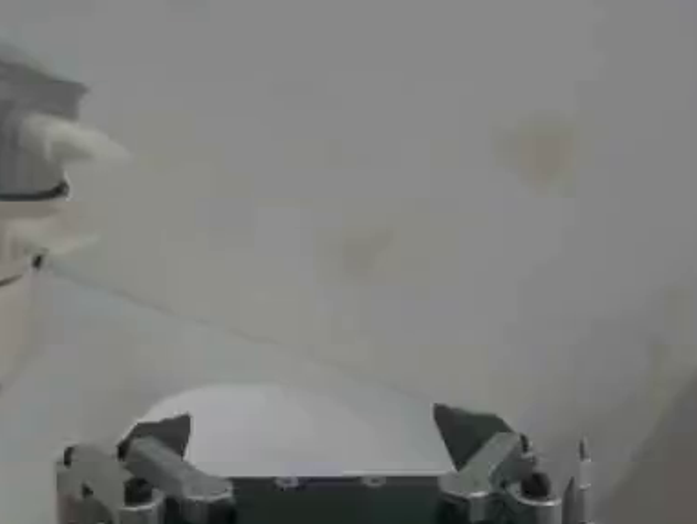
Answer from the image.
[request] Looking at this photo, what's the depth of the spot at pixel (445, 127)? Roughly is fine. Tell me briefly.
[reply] Its depth is about 68 centimeters.
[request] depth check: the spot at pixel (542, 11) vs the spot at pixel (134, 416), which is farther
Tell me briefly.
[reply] The spot at pixel (542, 11) is the more distant one.
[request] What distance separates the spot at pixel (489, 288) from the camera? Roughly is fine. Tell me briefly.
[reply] About 72 centimeters from the camera.
